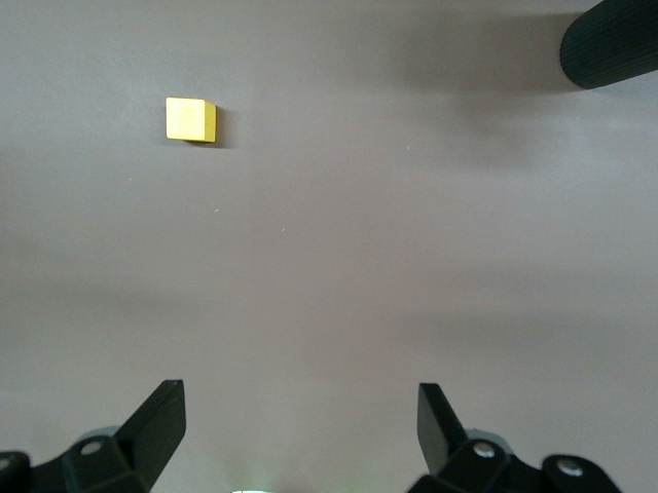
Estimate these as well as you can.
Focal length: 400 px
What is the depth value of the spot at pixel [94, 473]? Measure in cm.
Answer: 9.6 cm
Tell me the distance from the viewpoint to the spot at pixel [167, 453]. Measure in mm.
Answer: 133 mm
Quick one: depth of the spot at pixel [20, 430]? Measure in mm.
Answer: 652 mm
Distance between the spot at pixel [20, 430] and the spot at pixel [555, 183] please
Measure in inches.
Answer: 36.2 in
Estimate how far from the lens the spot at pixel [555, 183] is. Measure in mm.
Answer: 549 mm
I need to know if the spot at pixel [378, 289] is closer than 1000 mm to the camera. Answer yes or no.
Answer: yes
